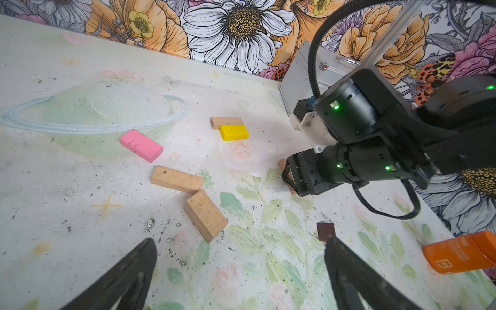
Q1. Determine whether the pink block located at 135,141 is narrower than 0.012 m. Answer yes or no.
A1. No

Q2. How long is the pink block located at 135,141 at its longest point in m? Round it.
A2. The longest side of the pink block located at 135,141 is approximately 0.06 m.

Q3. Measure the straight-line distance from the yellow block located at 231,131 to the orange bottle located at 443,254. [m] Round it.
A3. The distance separating the yellow block located at 231,131 and the orange bottle located at 443,254 is roughly 0.50 m.

